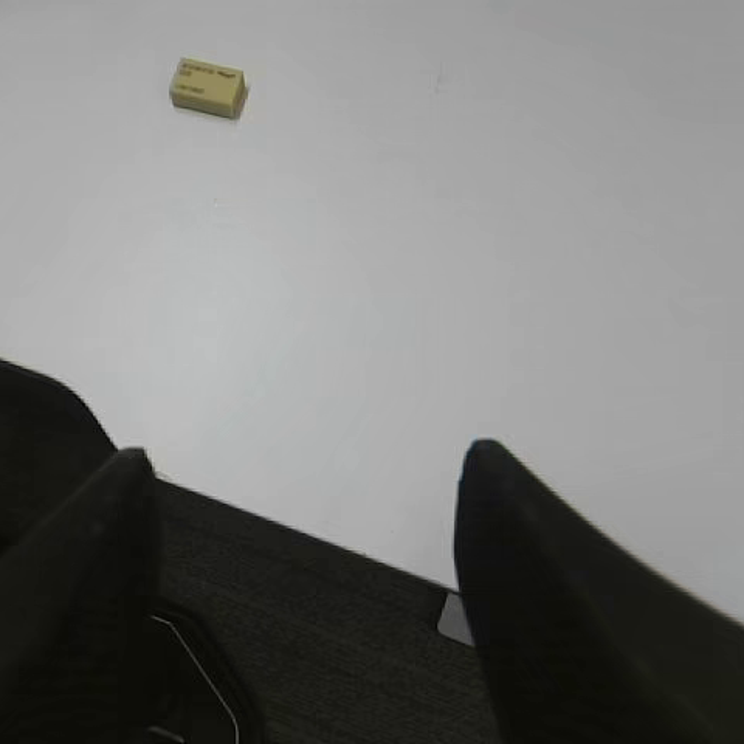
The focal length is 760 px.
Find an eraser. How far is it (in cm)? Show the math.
Pixel: (211, 89)
Edges: (172, 80), (244, 96)
Span in pixels = √((244 - 172)² + (96 - 80)²) = 74 px
Real span ≈ 3.5 cm
Distance = focal length × real span / span in pixels = 760 × 3.5 / 74 = 35.9 cm
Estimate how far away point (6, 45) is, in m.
0.383
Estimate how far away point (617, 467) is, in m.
0.312
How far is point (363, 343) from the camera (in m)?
0.330
